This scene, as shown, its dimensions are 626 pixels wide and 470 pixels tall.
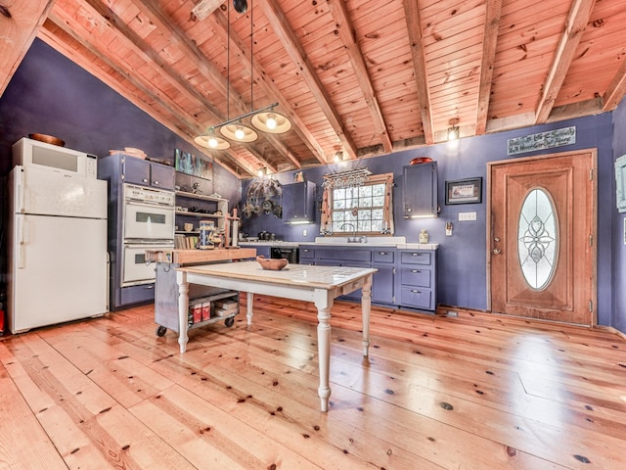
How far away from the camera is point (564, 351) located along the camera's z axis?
2.35 metres

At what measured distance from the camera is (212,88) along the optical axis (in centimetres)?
395

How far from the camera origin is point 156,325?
3.01 meters

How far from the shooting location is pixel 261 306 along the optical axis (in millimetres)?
3834

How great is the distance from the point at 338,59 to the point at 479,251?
326 cm

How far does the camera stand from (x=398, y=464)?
1138 millimetres

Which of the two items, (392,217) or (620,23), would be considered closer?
(620,23)

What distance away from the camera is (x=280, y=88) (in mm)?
3734

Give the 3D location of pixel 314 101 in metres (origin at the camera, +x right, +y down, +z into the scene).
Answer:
(0.02, -2.06, 3.84)

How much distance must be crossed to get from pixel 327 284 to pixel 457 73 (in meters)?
3.24

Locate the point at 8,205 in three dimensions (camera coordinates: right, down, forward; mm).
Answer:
(-3648, -357, 2979)

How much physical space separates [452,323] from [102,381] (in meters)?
3.50

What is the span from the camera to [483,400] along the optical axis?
5.24 feet

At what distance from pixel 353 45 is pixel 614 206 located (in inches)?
138

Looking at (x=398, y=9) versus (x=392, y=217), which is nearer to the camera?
(x=398, y=9)

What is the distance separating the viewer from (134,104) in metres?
4.25

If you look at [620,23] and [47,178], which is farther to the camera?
[47,178]

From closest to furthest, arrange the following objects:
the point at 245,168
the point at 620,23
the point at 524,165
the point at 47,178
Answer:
the point at 620,23 → the point at 47,178 → the point at 524,165 → the point at 245,168

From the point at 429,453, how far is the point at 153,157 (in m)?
5.38

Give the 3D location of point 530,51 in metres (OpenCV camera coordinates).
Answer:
(2.36, -1.99, 2.69)

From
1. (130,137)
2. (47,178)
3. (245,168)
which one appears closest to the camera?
(47,178)

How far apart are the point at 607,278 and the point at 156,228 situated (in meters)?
6.06

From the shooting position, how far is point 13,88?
3.10m
